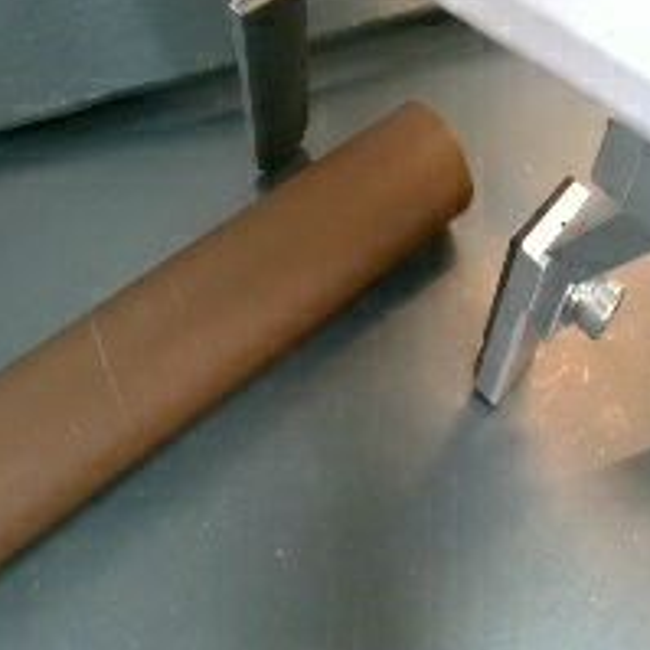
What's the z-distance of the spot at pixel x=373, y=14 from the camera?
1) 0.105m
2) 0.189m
2) 0.189m
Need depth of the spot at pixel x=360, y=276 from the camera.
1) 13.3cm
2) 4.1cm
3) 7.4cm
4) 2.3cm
1) 13.3cm
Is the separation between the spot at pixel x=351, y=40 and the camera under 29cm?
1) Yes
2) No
1) Yes
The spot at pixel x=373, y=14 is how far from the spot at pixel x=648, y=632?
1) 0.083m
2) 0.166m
2) 0.166m
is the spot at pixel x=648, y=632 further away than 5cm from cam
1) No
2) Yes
2) Yes
